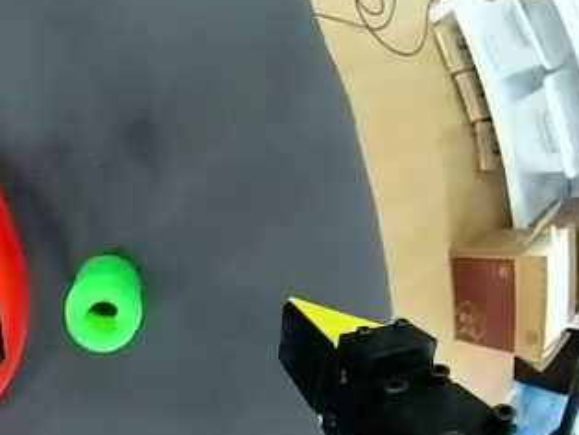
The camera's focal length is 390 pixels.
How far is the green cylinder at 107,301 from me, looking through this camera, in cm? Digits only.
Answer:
11.5
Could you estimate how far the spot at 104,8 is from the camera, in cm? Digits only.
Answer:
15.0
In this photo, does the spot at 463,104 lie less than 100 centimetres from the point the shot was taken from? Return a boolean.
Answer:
False
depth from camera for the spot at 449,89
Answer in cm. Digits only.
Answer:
127.1
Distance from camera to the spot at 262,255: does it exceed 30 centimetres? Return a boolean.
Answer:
False
